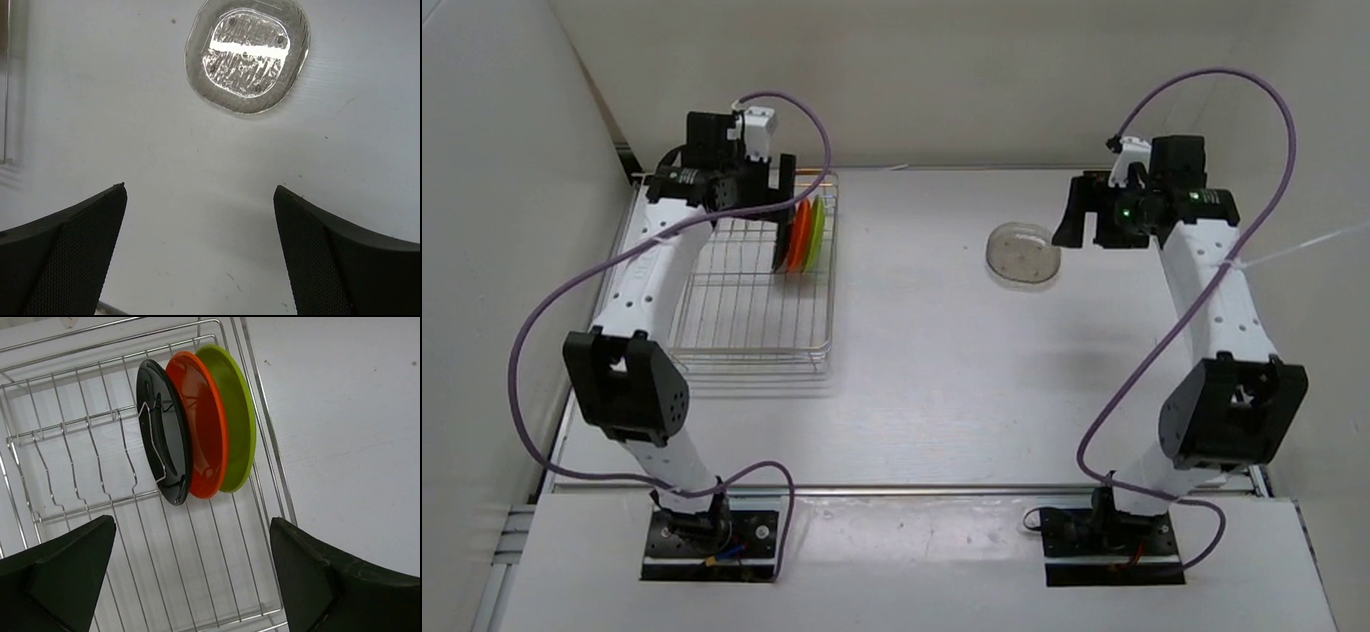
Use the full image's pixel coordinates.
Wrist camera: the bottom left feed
To bring the tool in line with the dish rack at pixel x=267, y=453, nudge it right.
Lining my fingers up with the orange-red plate at pixel x=201, y=425 takes a sideways move of 0.5 centimeters right.
Horizontally, the black plate at pixel x=165, y=431 is offset from the gripper to the left.
In this image, the depth of the lime green plate at pixel x=237, y=417 is roughly 24.3 centimeters.
To reach the lime green plate at pixel x=237, y=417, the hand has to go right.
